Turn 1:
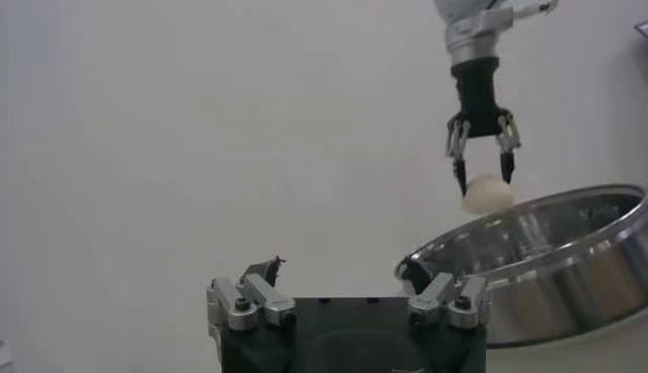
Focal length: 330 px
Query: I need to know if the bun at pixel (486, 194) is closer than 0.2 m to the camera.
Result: No
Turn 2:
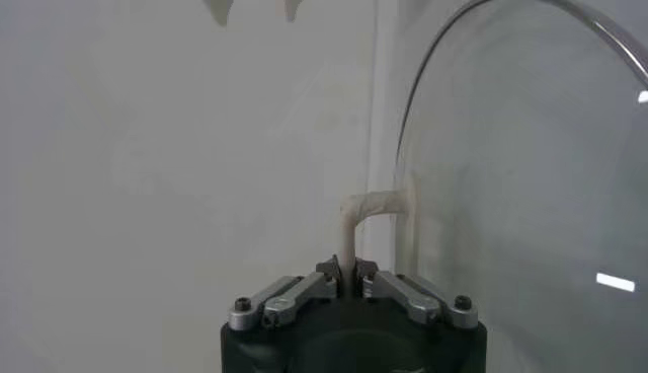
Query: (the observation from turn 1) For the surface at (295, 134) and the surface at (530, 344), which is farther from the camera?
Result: The surface at (295, 134)
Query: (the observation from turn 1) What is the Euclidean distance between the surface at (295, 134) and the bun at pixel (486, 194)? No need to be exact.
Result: 0.39 m
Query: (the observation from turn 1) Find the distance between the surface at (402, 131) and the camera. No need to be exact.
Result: 0.74 m
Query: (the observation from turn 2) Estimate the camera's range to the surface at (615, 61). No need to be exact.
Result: 0.12 m
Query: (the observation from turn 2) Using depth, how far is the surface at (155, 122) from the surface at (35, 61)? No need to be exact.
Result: 0.19 m
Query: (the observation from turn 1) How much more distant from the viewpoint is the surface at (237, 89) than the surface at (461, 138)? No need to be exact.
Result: 0.20 m
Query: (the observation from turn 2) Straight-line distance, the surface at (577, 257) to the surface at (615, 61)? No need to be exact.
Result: 0.08 m
